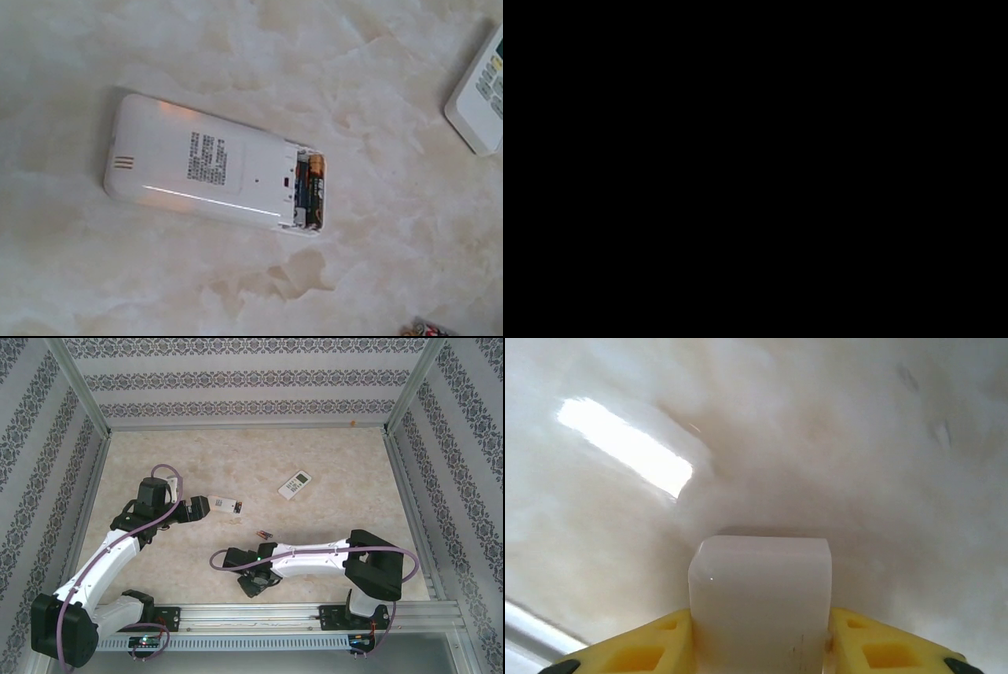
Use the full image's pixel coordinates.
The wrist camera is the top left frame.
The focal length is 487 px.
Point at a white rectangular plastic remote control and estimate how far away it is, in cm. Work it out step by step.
Location: (213, 165)
Endpoints: (208, 216), (229, 121)
Size in the image = √((229 - 208)² + (216 - 121)²) = 97 px
True size ≈ 5.4 cm
Depth = focal length × true size / size in the image = 487 × 5.4 / 97 = 27.1 cm
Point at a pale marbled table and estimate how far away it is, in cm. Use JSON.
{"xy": [52, 308], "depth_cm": 21.8}
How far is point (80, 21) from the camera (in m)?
0.254
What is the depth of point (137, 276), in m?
0.240
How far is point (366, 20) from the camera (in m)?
0.360
